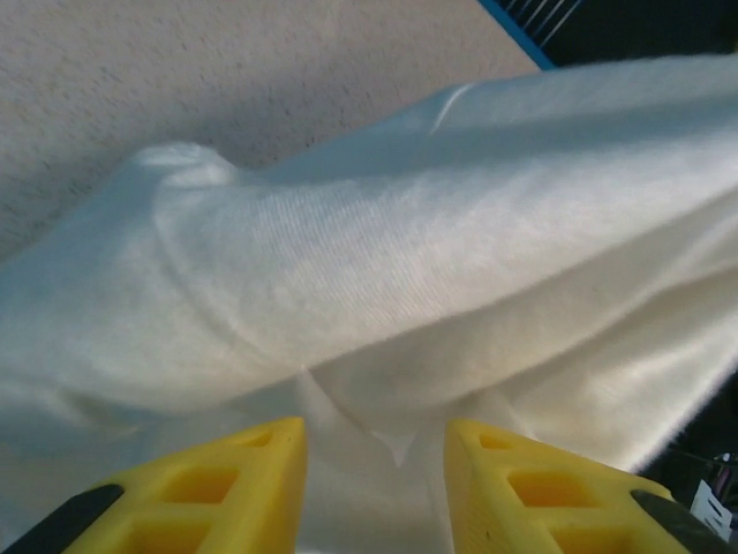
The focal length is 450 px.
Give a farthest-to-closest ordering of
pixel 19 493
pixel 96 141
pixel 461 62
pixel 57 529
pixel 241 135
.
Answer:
pixel 461 62, pixel 241 135, pixel 96 141, pixel 19 493, pixel 57 529

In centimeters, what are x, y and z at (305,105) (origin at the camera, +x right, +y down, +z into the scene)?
(-5.8, -15.5, 40.8)

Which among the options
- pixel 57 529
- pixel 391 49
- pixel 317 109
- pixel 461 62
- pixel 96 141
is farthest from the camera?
pixel 461 62

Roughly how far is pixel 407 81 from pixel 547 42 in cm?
28.5

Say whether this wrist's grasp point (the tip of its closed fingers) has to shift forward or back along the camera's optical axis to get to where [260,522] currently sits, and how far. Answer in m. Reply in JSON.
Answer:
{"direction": "back", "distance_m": 0.033}

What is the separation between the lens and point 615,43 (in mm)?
575

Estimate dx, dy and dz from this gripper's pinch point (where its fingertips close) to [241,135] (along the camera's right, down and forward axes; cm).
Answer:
(-10.6, -15.0, 27.4)

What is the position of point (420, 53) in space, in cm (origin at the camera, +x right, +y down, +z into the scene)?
(5.9, -25.4, 51.0)

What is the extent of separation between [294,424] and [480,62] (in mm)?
570

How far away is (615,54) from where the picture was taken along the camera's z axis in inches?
22.82

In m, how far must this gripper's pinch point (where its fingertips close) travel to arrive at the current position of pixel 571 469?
0.039

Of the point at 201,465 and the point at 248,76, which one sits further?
the point at 248,76

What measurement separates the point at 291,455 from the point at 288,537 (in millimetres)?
15

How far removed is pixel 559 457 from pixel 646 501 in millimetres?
13

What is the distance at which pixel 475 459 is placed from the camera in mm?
72

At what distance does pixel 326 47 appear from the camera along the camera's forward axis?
0.453 metres

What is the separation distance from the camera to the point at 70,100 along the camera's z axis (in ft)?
1.056

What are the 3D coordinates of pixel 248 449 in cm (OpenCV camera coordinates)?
(-2.0, 2.9, 7.5)

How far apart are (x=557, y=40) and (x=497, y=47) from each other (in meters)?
0.107

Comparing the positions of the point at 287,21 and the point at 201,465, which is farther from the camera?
the point at 287,21

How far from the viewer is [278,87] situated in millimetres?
405

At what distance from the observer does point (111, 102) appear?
0.334m

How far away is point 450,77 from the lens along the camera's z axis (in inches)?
20.19

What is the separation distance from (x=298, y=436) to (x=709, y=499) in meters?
0.475

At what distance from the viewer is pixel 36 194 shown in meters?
0.286

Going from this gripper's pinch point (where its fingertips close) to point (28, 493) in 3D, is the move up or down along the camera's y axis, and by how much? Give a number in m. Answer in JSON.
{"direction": "down", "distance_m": 0.073}

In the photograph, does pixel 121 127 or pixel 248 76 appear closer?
pixel 121 127
